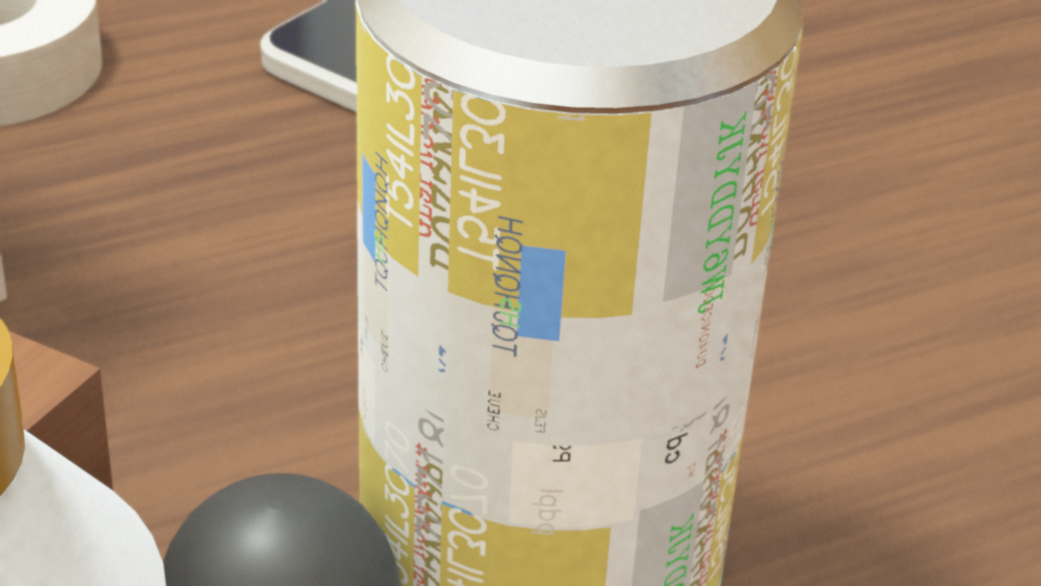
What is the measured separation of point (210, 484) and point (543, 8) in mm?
139

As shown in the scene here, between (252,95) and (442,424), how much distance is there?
20.7 cm

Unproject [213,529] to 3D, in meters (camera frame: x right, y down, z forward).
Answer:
(-0.049, 0.037, 0.308)

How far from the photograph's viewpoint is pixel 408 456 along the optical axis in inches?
12.22

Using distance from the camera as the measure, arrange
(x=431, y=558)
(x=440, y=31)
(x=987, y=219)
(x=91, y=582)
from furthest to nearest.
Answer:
(x=987, y=219) > (x=431, y=558) > (x=440, y=31) > (x=91, y=582)

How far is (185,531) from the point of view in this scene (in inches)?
12.32

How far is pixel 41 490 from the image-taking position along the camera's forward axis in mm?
218

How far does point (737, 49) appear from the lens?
26.9cm

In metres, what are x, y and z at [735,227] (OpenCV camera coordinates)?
(0.031, -0.010, 0.284)

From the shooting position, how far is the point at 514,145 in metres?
0.266

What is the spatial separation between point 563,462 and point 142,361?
0.437 ft

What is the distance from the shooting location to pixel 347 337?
1.344 feet

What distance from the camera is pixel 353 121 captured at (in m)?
0.480

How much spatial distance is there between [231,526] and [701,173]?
0.096 m

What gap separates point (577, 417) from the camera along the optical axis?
0.293 m

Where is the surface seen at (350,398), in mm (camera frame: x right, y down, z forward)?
(-34, 21, 394)

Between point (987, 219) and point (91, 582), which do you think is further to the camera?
point (987, 219)

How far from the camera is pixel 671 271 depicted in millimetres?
281

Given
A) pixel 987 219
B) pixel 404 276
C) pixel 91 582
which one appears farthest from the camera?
pixel 987 219

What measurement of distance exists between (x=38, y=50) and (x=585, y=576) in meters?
0.223

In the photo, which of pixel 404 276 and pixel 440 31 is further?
pixel 404 276

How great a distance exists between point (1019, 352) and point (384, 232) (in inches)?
7.07

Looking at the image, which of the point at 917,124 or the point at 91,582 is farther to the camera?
the point at 917,124
